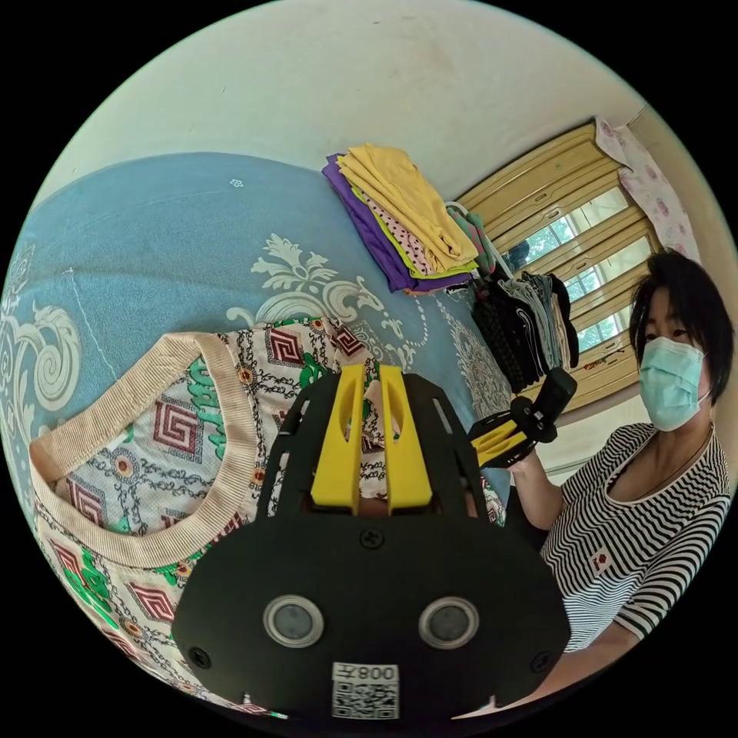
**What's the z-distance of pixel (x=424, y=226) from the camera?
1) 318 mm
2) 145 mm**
1

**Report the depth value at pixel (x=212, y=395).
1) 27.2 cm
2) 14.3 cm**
2

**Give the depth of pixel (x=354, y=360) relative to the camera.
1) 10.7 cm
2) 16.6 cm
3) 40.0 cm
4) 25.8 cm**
4

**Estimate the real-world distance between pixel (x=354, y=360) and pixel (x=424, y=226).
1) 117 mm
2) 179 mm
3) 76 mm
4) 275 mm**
4

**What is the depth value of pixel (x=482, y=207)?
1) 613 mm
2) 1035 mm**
2

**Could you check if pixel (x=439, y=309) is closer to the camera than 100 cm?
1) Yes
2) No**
1

